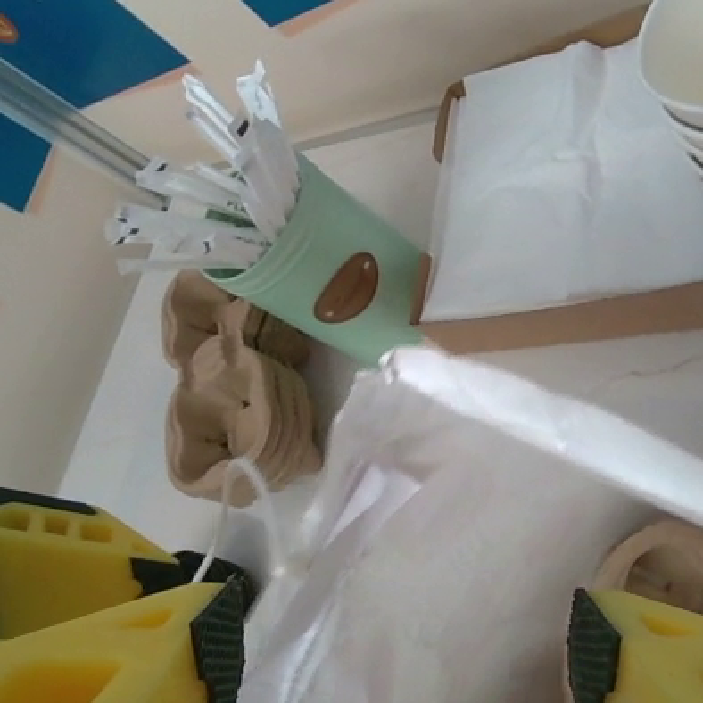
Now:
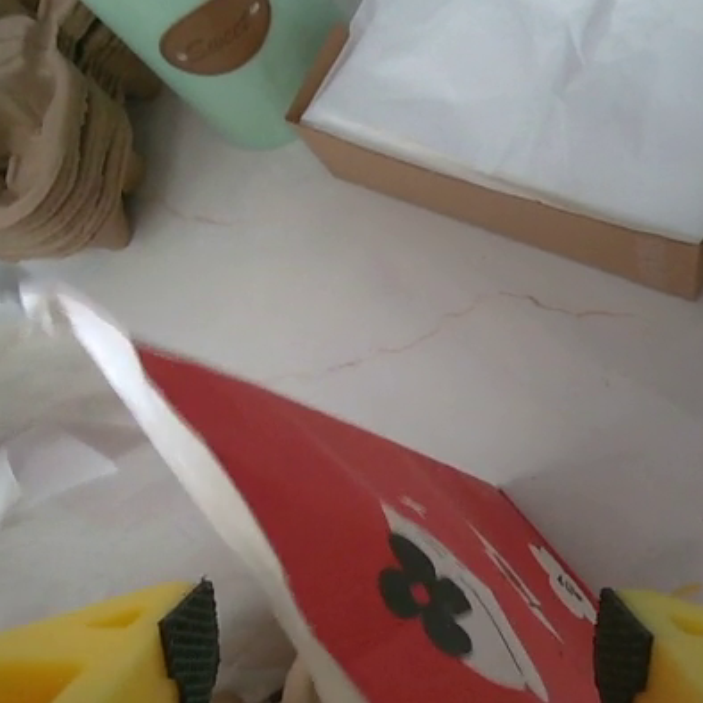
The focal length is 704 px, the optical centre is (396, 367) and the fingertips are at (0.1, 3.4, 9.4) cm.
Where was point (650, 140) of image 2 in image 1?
[662, 228]
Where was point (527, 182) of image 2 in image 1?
[591, 291]
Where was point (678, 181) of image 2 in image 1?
[693, 244]
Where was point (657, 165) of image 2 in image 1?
[674, 241]
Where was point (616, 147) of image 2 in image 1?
[641, 242]
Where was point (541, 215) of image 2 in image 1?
[611, 307]
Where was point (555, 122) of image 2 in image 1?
[593, 246]
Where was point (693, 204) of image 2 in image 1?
out of view
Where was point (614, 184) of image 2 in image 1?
[651, 265]
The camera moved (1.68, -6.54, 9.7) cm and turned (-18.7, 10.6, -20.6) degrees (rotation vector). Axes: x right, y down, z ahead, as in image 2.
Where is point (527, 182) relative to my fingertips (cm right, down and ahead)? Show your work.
In image 1: (591, 291)
Lens distortion: small
Without the rotation = (591, 291) rotated by (18.7, -10.6, 20.6) degrees = (524, 110)
Parallax in y = 110 - 182 = -72 px
Pixels from centre = 110 - 367 = -257 px
Depth = (focal length * move down - pixels from centre * move ahead) / parallax = (704 * (-6.54) - (-257) * 9.7) / (-72) = (-4604.16 - (-2492.9)) / (-72) = -2111.26 / (-72) = 29.3 cm
Right of the camera = (x - centre x) * depth / focal length = (527 - 396) * 29.3 / 704 = 5.5 cm
Down from the camera = (y - centre y) * depth / focal length = (182 - 367) * 29.3 / 704 = -7.7 cm
From the fingertips = (right, down, depth) - fingertips = (5.5, -7.7, 29.3) - (0.1, 3.4, 9.4) = (5.4, -11.1, 19.9) cm
Would the fingertips close on that exact spot? no
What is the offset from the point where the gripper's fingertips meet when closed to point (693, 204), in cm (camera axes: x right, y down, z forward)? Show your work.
In image 1: out of view, so can't triangulate
Depth by eye ≈ 27.3 cm
Right of the camera = (x - centre x) * depth / focal length = (693 - 396) * 27.3 / 704 = 11.5 cm
Down from the camera = (y - centre y) * depth / focal length = (204 - 367) * 27.3 / 704 = -6.3 cm
From the fingertips = (right, down, depth) - fingertips = (11.5, -6.3, 27.3) - (0.1, 3.4, 9.4) = (11.4, -9.7, 17.9) cm
Would the fingertips close on that exact spot? no
